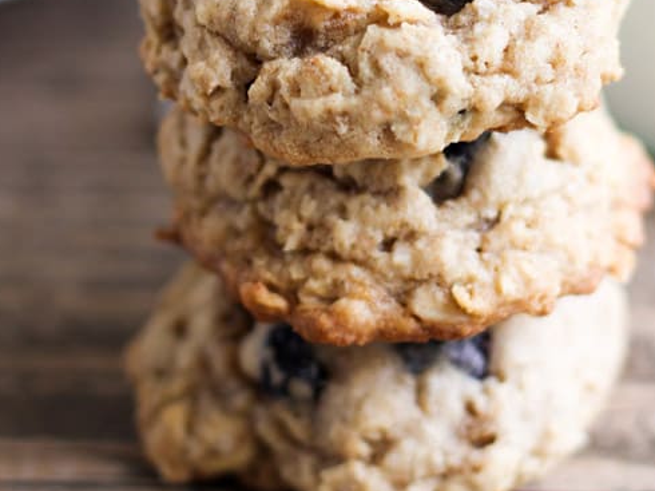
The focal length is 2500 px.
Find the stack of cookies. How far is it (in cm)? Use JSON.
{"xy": [390, 163], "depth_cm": 31.2}
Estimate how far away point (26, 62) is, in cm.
43.2
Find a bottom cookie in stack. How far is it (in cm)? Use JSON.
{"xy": [372, 404], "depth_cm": 32.6}
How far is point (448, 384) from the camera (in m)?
0.329
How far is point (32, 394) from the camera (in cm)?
36.0
